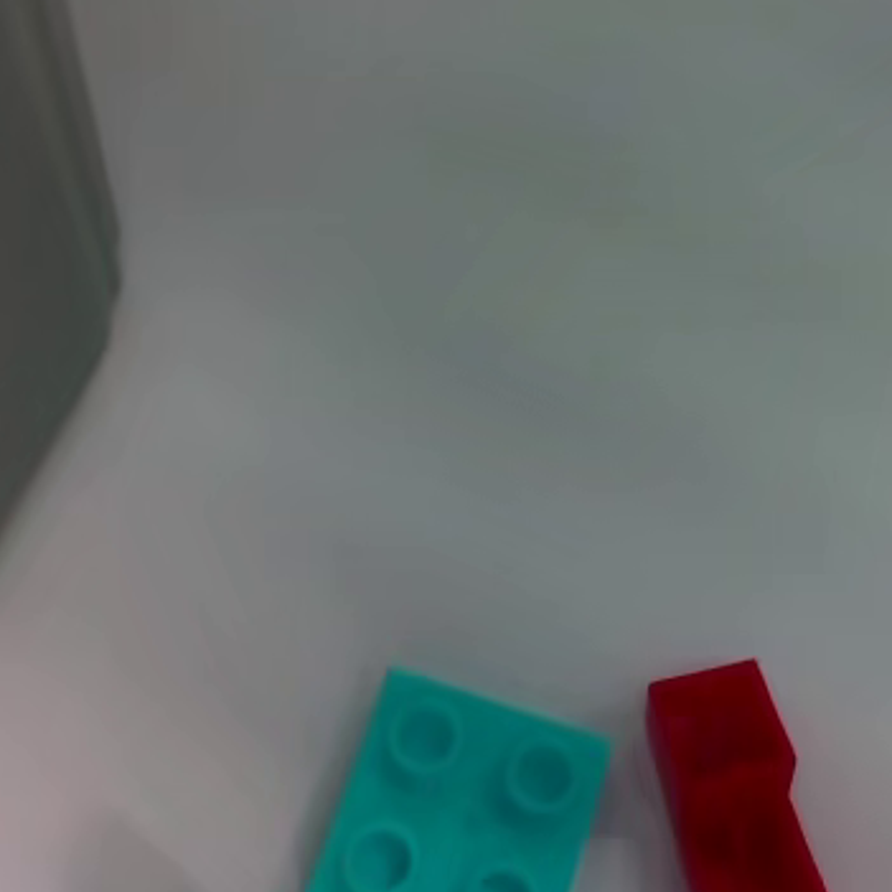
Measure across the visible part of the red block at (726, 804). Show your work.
Actual size: about 1.6 cm
Edge pixels: (673, 818), (791, 788)
Size in pixels = sqrt((791 - 673)^2 + (818 - 788)^2) = 122 px
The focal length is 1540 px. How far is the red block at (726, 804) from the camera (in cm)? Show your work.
Depth = focal length * actual size / size in pixels = 1540 * 1.6 / 122 = 20.2 cm
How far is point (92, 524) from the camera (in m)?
0.22
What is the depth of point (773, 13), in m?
0.27
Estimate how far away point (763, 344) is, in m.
0.24
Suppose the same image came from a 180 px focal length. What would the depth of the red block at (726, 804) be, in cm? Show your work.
Depth = focal length * actual size / size in pixels = 180 * 1.6 / 122 = 2.4 cm
